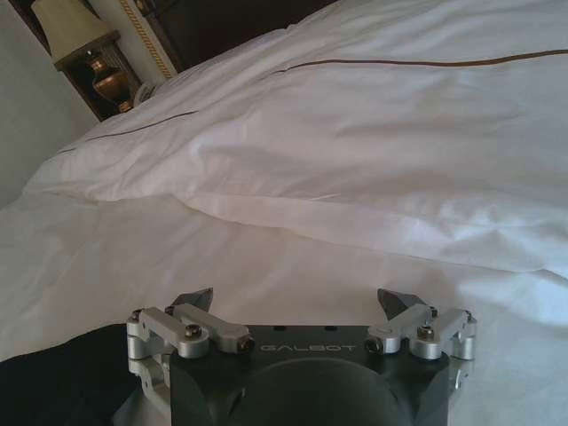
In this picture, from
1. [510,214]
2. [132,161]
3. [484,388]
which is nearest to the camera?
[484,388]

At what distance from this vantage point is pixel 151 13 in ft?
5.887

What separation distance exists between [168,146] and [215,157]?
132 millimetres

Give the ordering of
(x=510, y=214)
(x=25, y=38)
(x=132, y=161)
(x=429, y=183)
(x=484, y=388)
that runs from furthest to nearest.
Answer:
1. (x=25, y=38)
2. (x=132, y=161)
3. (x=429, y=183)
4. (x=510, y=214)
5. (x=484, y=388)

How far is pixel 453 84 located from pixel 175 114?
0.470 metres

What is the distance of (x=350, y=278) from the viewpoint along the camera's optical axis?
0.785 ft

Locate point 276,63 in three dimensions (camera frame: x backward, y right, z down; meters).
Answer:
(-0.498, -0.005, -0.219)

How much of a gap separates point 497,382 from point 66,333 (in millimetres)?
361

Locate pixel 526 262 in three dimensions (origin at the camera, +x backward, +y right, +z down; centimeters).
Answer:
(-19.1, 13.6, 2.6)

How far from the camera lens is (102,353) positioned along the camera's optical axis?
26.7 centimetres

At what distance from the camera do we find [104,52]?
2.156 meters

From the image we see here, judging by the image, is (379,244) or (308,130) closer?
(379,244)

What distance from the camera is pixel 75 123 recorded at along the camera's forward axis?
10.464 ft

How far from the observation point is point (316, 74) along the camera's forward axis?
14.41 inches

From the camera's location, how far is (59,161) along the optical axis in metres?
1.021

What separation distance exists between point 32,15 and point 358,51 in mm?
3537

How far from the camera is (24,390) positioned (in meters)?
0.260

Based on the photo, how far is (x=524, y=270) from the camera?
0.627 feet

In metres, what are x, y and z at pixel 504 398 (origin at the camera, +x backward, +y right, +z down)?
(-0.158, 0.103, 0.084)

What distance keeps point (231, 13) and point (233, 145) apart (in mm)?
1426

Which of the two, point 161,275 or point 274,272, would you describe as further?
point 161,275

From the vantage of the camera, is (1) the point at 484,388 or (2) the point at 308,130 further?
(2) the point at 308,130

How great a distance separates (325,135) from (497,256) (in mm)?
171
